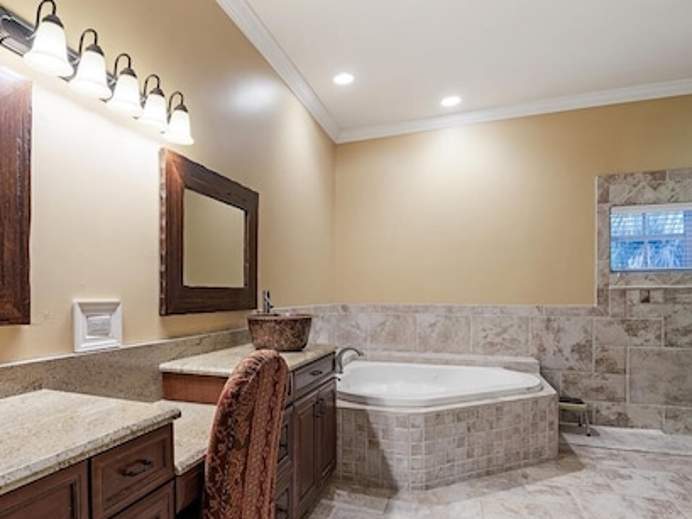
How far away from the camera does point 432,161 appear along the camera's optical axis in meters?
4.44

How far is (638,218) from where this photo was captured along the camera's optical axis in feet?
13.3

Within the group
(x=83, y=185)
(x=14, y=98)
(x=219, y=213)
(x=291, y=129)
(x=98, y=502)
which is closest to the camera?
(x=98, y=502)

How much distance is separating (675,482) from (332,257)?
9.70ft

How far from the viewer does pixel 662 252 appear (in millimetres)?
3992

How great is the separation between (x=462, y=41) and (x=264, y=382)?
110 inches

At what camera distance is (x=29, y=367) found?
1.15 m

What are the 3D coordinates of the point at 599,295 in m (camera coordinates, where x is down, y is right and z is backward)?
(0.32, 2.04, -4.01)

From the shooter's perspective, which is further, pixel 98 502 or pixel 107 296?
pixel 107 296

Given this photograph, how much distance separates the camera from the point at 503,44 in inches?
128

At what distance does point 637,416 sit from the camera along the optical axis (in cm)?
386

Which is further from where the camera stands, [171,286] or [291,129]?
[291,129]

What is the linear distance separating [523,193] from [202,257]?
10.3 feet

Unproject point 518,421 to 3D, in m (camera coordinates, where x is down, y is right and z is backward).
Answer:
(1.09, 1.11, -3.05)

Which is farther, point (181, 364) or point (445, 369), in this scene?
point (445, 369)

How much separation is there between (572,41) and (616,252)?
1.74 metres

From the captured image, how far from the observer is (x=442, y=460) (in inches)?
106

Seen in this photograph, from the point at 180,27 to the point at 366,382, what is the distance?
9.55 feet

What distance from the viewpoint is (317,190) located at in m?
4.04

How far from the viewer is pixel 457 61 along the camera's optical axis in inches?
135

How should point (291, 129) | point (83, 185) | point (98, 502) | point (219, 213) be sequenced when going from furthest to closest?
point (291, 129)
point (219, 213)
point (83, 185)
point (98, 502)

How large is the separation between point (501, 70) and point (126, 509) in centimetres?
372

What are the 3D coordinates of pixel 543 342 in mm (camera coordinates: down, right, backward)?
(738, 1655, -4058)
